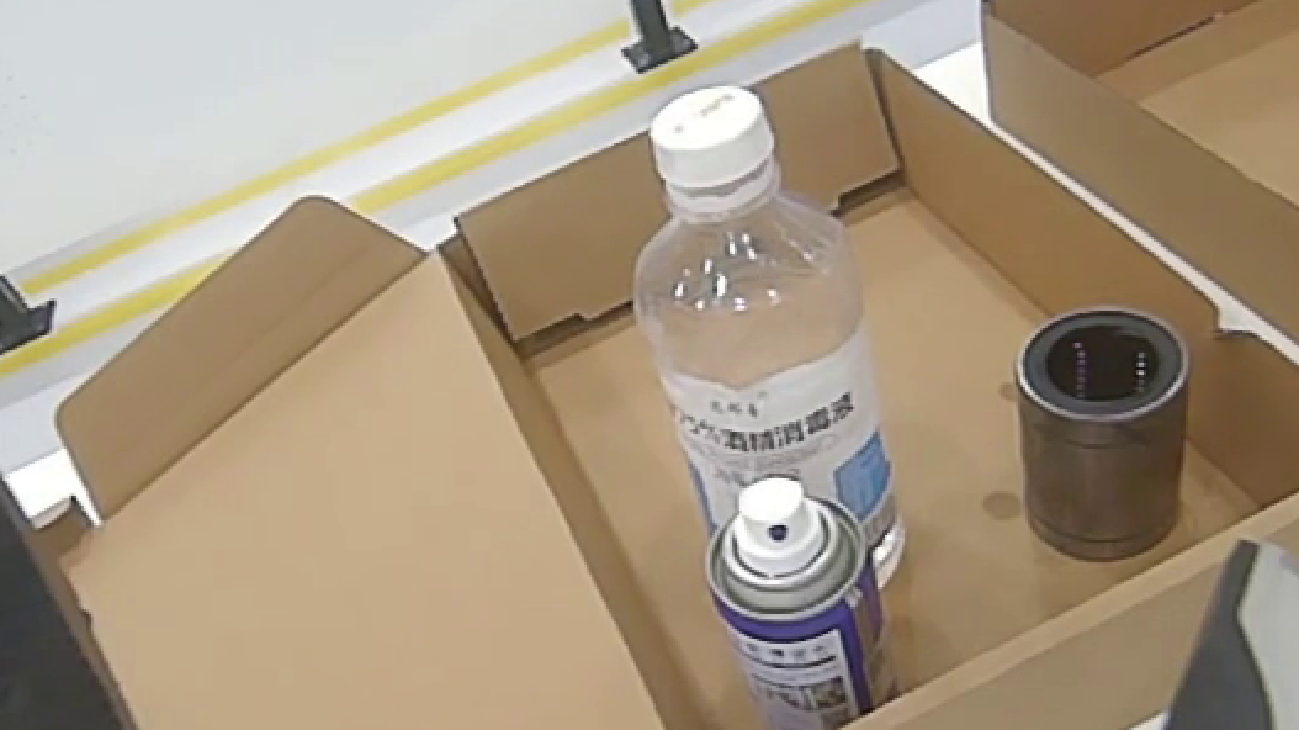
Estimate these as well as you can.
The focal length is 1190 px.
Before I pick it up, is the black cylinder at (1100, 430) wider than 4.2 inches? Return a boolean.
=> false
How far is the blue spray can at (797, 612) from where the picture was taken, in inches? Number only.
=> 12.0
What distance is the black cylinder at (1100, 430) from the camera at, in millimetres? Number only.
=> 352
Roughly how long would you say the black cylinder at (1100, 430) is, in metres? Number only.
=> 0.083
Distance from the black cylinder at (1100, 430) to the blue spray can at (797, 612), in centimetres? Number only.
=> 11.9
